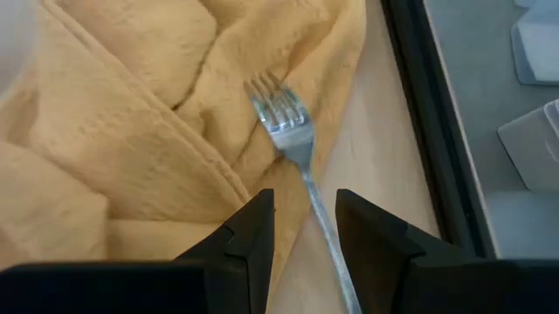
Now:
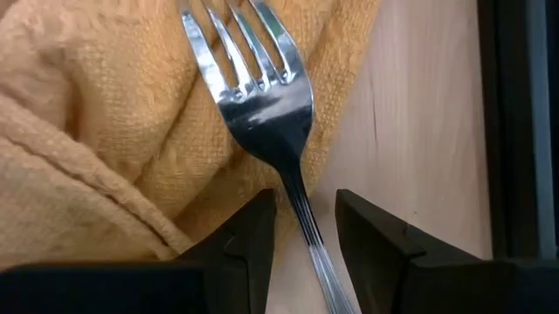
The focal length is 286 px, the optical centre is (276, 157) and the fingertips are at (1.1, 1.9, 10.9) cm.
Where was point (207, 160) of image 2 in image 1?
[261, 163]
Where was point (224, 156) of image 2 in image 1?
[269, 161]
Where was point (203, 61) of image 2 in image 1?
[261, 115]
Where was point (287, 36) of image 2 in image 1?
[301, 103]
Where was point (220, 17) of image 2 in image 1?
[267, 96]
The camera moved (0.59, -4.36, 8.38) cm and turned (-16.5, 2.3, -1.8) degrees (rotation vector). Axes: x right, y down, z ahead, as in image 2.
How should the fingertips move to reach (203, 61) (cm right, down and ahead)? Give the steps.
Same point in image 1: (261, 115)
Lens distortion: small
With the camera's turn undone = (261, 115) rotated by (16.5, -2.3, 1.8) degrees = (250, 24)
Disparity in x = 250 - 203 = 47 px
Pixels from centre = 250 - 276 = -26 px
Depth = (focal length × move right - pixels from centre × move ahead) / disparity = (286 × 0.59 - (-26) × 8.38) / 47 = (168.74 - (-217.88)) / 47 = 386.62 / 47 = 8.2 cm
Right of the camera = (x - centre x) × depth / focal length = (203 - 276) × 8.2 / 286 = -2.1 cm
Down from the camera = (y - centre y) × depth / focal length = (61 - 157) × 8.2 / 286 = -2.8 cm
Offset = (right, down, depth) - fingertips = (-2.1, -2.8, 8.2) - (1.1, 1.9, 10.9) = (-3.2, -4.7, -2.7) cm
Between the fingers? no
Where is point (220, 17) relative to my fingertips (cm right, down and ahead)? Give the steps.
Same point in image 1: (267, 96)
Lens distortion: small
With the camera's turn undone = (267, 96) rotated by (16.5, -2.3, 1.8) degrees = (257, 1)
Disparity in x = 257 - 220 = 37 px
Pixels from centre = 257 - 276 = -19 px
Depth = (focal length × move right - pixels from centre × move ahead) / disparity = (286 × 0.59 - (-19) × 8.38) / 37 = (168.74 - (-159.22)) / 37 = 327.96 / 37 = 8.9 cm
Right of the camera = (x - centre x) × depth / focal length = (220 - 276) × 8.9 / 286 = -1.7 cm
Down from the camera = (y - centre y) × depth / focal length = (17 - 157) × 8.9 / 286 = -4.4 cm
Offset = (right, down, depth) - fingertips = (-1.7, -4.4, 8.9) - (1.1, 1.9, 10.9) = (-2.8, -6.3, -2.0) cm
Between the fingers? no
